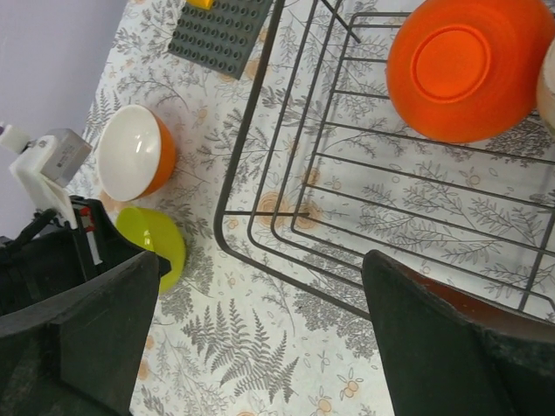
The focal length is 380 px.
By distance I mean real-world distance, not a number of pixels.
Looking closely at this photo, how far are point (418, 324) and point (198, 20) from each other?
47.0cm

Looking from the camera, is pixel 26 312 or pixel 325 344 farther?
pixel 325 344

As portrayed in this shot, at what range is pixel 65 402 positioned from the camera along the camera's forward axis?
0.077 meters

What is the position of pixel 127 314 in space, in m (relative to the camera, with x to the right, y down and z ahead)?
(-0.046, 0.032, 0.112)

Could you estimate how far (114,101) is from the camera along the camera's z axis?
1.822ft

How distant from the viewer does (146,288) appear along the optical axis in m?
0.130

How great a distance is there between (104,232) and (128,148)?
201 millimetres

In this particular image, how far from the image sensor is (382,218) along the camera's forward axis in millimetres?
346

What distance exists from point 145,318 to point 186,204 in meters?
0.346

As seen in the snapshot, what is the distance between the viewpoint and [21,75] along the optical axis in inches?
20.98

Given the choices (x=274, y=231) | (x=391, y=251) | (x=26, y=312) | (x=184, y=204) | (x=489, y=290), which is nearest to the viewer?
(x=26, y=312)

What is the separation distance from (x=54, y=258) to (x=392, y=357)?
0.264 metres

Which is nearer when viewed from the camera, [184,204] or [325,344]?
[325,344]

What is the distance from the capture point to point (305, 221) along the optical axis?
1.259 ft

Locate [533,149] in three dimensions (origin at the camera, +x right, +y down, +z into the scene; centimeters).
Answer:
(19.4, -4.4, 29.2)

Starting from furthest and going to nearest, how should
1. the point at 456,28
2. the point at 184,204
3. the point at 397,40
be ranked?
the point at 184,204 → the point at 397,40 → the point at 456,28

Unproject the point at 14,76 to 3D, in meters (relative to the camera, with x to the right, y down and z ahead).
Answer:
(-0.380, -0.190, 0.527)

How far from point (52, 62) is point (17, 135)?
0.342m

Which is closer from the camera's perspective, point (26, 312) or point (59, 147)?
point (26, 312)

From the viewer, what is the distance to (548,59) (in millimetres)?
215

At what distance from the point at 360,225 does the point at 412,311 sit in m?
0.257

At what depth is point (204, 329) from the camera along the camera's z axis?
438 mm

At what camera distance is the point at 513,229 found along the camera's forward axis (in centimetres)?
29.5
